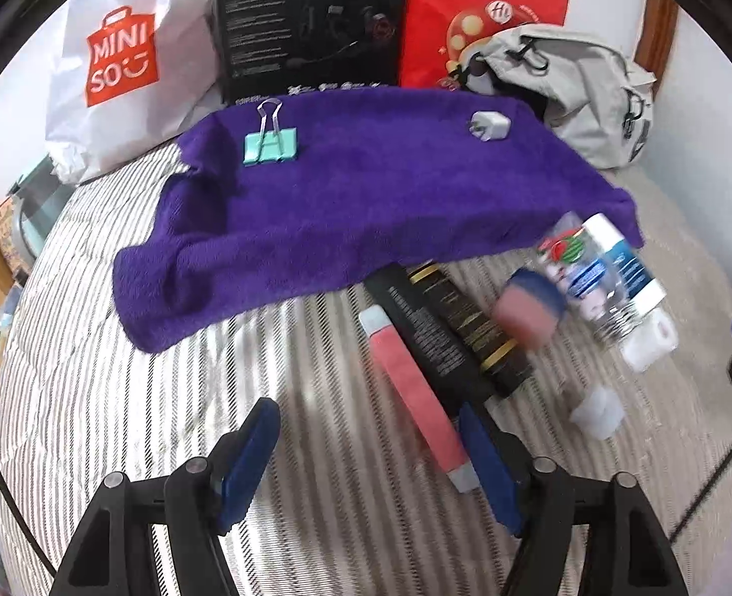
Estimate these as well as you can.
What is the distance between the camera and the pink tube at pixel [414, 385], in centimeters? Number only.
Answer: 11.7
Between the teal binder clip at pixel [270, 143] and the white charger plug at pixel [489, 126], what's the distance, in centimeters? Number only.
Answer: 20.7
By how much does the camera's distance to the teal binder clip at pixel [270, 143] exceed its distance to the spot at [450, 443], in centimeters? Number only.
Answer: 11.5
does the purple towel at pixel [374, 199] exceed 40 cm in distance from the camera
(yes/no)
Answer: no
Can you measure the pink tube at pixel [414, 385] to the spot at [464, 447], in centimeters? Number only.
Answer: 3.2
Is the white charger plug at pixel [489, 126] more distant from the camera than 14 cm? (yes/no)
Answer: yes
